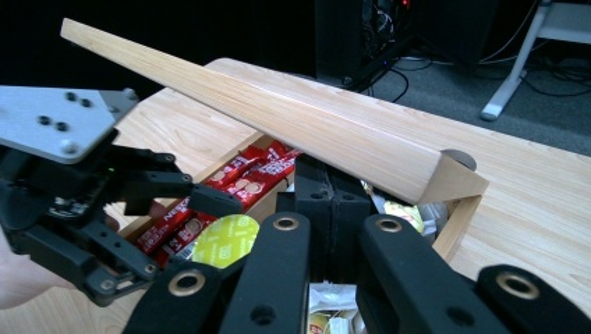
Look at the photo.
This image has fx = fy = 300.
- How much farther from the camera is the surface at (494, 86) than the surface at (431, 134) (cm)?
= 113.8
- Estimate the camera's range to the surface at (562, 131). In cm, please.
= 124.7
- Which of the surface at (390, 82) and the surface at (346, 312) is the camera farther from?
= surface at (390, 82)
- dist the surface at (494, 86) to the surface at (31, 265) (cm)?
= 187.6
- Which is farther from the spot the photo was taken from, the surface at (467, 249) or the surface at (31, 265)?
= surface at (467, 249)
